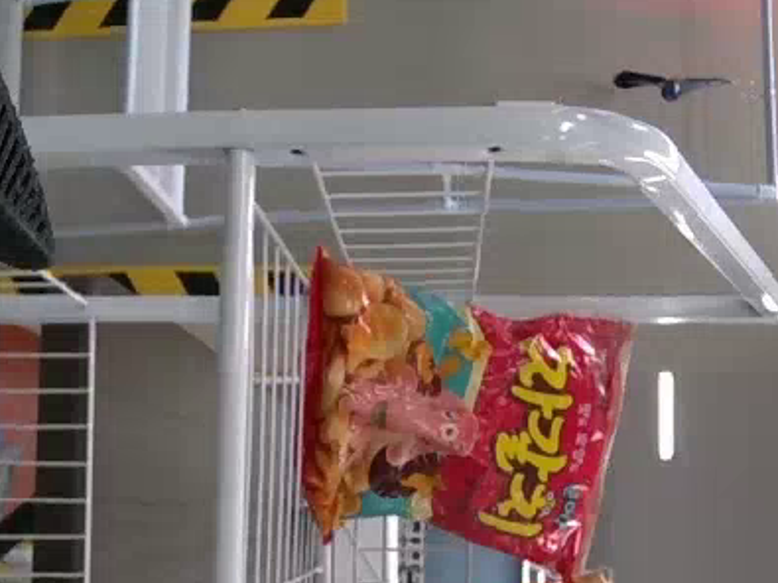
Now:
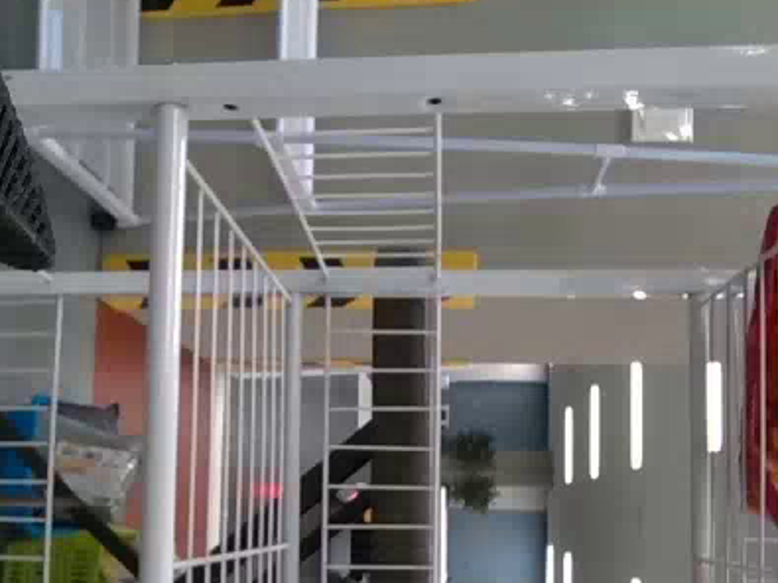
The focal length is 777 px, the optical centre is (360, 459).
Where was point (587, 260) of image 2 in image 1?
[570, 274]
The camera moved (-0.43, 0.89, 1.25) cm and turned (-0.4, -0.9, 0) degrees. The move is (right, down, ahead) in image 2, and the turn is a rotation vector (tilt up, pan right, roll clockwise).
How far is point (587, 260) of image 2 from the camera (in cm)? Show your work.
Same point in image 1: (570, 274)
Lens distortion: small
Without the rotation = (570, 274) rotated by (0.4, 0.9, 0) degrees = (584, 267)
Parallax in y = 267 - 260 = 7 px, too small to triangulate
Depth ≈ 152.2 cm
